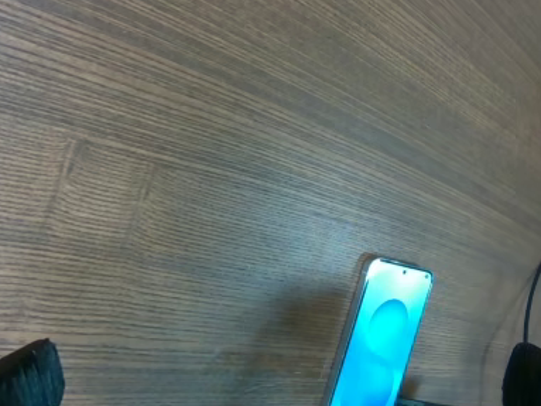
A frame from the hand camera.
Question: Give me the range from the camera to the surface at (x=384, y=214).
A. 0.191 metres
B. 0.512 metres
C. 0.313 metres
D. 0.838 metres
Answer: C. 0.313 metres

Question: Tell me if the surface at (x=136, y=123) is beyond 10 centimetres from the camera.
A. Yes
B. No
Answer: A. Yes

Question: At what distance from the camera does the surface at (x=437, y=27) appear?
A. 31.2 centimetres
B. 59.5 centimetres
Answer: A. 31.2 centimetres

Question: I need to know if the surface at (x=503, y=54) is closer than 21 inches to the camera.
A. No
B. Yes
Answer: B. Yes

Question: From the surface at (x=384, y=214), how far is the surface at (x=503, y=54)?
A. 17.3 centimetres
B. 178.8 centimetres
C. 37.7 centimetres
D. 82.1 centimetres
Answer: A. 17.3 centimetres

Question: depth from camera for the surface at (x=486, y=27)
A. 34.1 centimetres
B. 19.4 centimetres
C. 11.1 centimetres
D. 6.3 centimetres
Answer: A. 34.1 centimetres

